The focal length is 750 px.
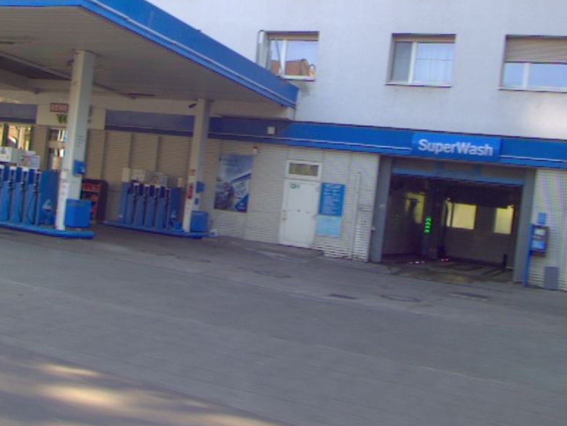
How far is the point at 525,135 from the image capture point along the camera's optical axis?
20.8 meters

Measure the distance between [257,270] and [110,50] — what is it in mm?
6031

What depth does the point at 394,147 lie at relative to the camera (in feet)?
72.4

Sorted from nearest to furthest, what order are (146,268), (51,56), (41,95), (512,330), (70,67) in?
1. (512,330)
2. (146,268)
3. (51,56)
4. (70,67)
5. (41,95)

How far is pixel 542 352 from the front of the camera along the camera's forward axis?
9.71 metres

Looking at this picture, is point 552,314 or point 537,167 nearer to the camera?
point 552,314

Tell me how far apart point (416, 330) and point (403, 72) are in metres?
13.4

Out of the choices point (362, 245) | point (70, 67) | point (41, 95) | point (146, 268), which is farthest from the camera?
point (41, 95)

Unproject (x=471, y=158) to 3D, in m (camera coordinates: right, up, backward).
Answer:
(5.20, 1.47, -21.19)

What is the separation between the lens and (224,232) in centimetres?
2408

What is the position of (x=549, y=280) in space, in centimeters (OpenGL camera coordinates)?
(712, -174, -2053)

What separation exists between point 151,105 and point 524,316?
15.0 metres

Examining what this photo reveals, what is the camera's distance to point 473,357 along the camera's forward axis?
27.7 feet

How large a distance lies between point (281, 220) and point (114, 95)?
7431 millimetres

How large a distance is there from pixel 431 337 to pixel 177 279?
15.7 ft

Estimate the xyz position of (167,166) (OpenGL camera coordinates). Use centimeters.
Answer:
(-391, 151, -2493)

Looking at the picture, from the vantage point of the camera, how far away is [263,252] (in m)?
21.1

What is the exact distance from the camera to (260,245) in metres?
22.9

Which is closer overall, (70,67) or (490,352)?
(490,352)

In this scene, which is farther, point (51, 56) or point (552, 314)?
point (51, 56)

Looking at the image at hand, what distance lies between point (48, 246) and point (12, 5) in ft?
15.4

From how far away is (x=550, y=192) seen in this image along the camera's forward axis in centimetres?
2067

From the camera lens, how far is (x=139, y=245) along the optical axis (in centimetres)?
1845
